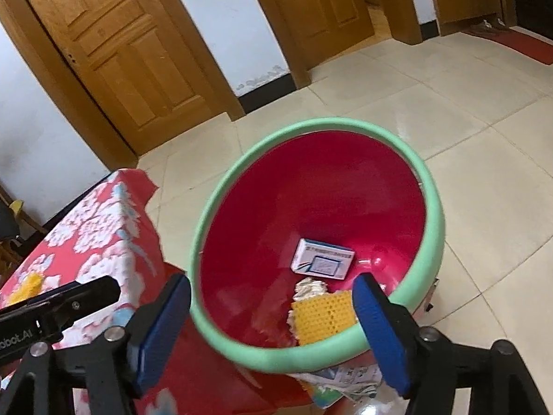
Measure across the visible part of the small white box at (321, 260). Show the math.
Physical span ≈ 5.3 cm
Opposite edges: (318, 276), (326, 243)
Span in pixels = √((326 - 318)² + (276 - 243)²) = 34 px
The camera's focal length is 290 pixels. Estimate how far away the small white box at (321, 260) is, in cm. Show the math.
Depth = focal length × physical span / span in pixels = 290 × 5.3 / 34 = 45.2 cm
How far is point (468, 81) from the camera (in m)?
1.092
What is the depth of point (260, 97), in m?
1.639
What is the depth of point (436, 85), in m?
1.162
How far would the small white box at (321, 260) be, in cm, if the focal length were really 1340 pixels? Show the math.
Depth = focal length × physical span / span in pixels = 1340 × 5.3 / 34 = 208.9 cm
